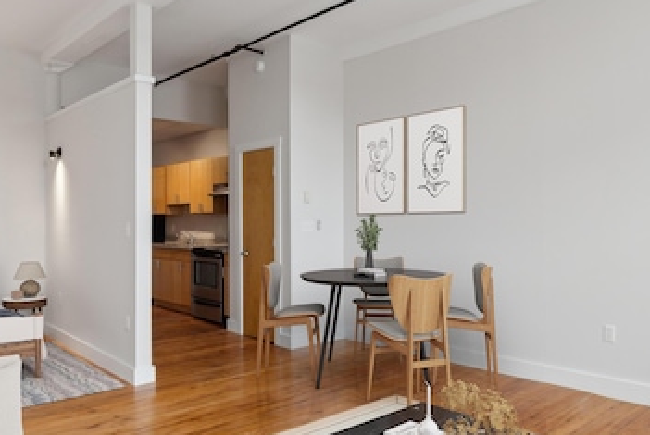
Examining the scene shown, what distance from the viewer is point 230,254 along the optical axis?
255 inches

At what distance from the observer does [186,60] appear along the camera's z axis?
657 cm

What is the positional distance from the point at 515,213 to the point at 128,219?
10.1 ft

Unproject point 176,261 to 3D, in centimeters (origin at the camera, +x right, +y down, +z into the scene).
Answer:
(-207, 62, 802)

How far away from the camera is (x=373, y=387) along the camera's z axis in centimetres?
433

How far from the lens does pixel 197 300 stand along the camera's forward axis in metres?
7.46

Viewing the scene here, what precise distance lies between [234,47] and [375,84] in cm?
155

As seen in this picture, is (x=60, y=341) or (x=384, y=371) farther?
(x=60, y=341)

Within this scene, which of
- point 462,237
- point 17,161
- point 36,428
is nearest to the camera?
point 36,428

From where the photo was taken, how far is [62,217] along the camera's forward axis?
590cm

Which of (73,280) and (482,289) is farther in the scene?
(73,280)

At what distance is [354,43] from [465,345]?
3121mm

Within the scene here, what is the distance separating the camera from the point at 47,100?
6293 millimetres

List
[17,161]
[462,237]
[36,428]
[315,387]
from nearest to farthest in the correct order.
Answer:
[36,428] → [315,387] → [462,237] → [17,161]

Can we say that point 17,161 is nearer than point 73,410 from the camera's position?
No

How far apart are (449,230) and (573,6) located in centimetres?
200

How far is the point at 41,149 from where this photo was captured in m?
6.26

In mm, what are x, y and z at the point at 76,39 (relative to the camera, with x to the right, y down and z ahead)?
(-2324, -1658, 5390)

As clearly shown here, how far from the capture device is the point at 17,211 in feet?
20.0

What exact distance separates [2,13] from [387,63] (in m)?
3.51

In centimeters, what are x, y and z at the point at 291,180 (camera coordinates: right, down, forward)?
(-33, -36, 566)

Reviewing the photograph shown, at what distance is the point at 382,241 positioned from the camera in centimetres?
573

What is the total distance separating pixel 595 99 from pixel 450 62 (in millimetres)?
1308
